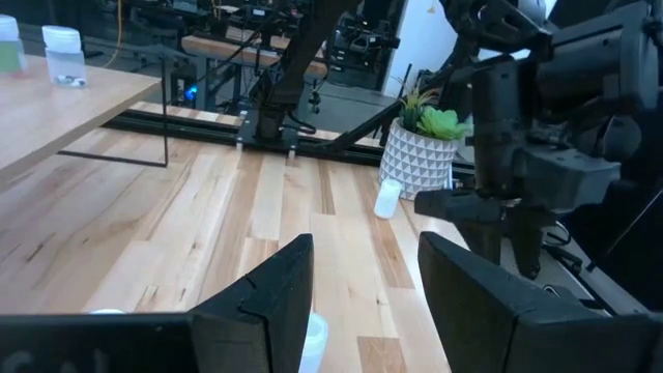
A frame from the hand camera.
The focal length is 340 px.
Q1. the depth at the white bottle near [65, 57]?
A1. 38.1 centimeters

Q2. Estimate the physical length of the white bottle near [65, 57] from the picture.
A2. 6.4 centimeters

